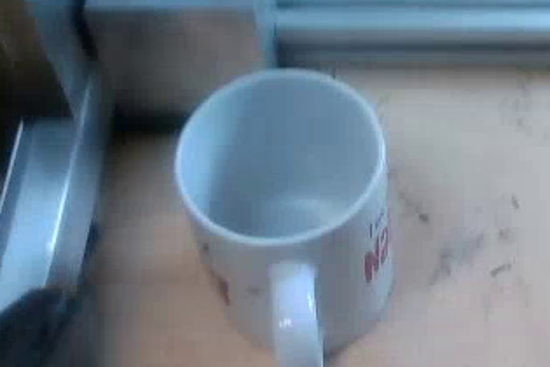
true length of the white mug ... 122 millimetres
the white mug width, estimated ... 73 millimetres
